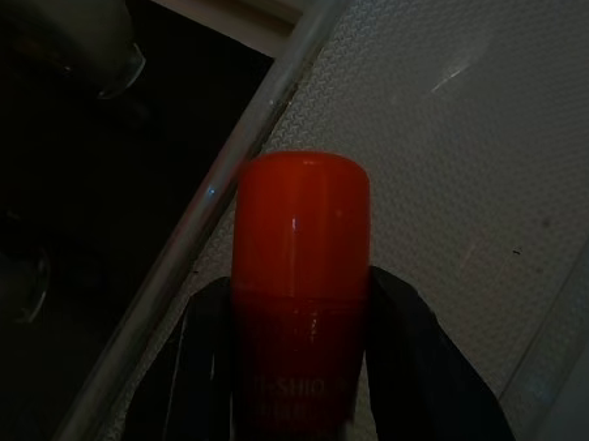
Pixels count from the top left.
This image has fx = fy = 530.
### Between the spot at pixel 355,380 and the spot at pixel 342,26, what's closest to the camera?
the spot at pixel 355,380

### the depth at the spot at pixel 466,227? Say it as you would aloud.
fourteen centimetres

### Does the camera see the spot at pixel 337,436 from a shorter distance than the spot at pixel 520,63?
yep

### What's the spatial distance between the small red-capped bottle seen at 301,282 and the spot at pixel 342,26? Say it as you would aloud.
eight centimetres

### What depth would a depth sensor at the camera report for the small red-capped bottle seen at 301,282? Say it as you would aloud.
nine centimetres

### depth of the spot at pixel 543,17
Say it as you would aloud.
fifteen centimetres

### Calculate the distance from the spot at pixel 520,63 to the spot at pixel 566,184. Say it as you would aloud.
four centimetres

